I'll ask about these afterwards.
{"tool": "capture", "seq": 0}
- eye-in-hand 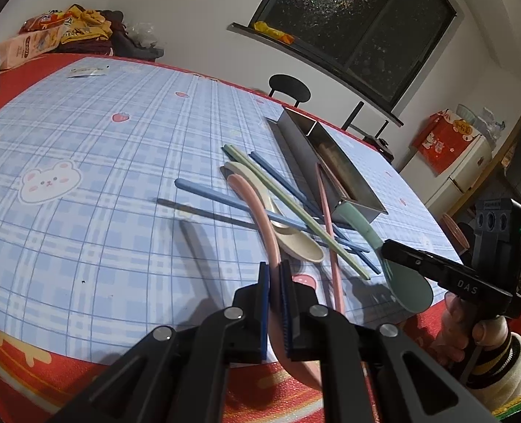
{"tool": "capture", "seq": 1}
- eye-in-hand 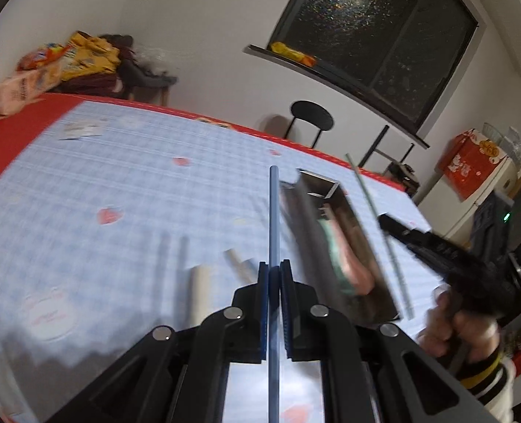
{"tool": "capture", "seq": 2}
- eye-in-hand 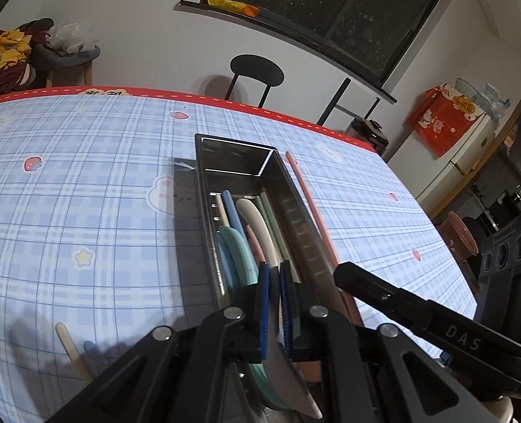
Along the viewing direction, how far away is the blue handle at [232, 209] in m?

0.202 m

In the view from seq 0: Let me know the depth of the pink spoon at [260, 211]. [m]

0.132 m

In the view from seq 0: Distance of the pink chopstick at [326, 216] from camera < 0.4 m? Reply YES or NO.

YES

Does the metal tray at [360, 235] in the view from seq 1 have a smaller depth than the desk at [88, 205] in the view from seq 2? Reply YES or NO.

NO

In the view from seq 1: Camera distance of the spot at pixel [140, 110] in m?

0.433 m

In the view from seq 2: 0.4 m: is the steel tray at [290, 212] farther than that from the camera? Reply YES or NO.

NO

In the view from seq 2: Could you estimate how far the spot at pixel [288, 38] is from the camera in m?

0.894 m

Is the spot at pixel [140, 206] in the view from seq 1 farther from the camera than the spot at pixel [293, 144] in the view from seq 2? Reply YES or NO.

NO

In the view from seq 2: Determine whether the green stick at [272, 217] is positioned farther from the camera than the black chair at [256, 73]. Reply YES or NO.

NO

